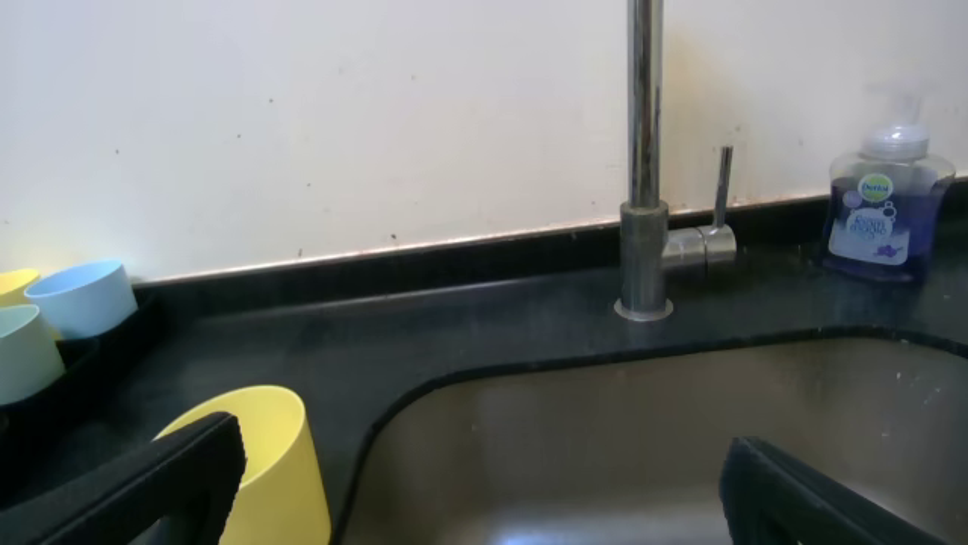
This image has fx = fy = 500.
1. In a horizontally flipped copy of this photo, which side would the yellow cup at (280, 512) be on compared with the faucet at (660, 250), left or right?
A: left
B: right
B
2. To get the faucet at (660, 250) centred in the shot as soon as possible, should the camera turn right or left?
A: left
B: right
B
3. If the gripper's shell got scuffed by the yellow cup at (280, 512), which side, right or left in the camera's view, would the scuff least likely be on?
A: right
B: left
A
